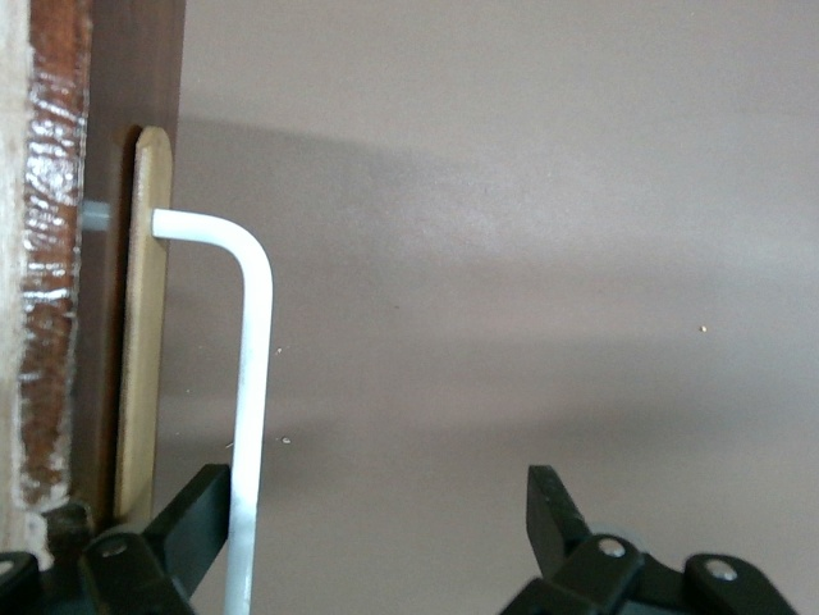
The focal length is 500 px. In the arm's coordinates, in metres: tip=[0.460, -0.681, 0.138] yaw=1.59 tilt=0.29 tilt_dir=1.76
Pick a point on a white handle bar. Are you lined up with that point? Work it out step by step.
White handle bar: at (250, 383)
Where the gripper would land: (331, 406)
Error right in the image ≈ -0.039 m
Error up in the image ≈ 0.046 m
Image right, in the arm's axes = (cos(yaw), sin(yaw)) = (cos(1.59), sin(1.59)) = (-0.019, 1.000)
Image up, in the arm's axes = (-sin(yaw), cos(yaw)) = (-1.000, -0.019)
Move = error right × image right + error up × image up = -0.039 × (-0.019, 1.000) + 0.046 × (-1.000, -0.019) = (-0.045, -0.040) m
Target = tip + move = (0.460, -0.681) + (-0.045, -0.040) = (0.415, -0.721) m
Distance to move = √((-0.045)² + (-0.040)²) = 0.060 m
Lined up (within 0.02 m)? 0.060 ≥ 0.02, so no
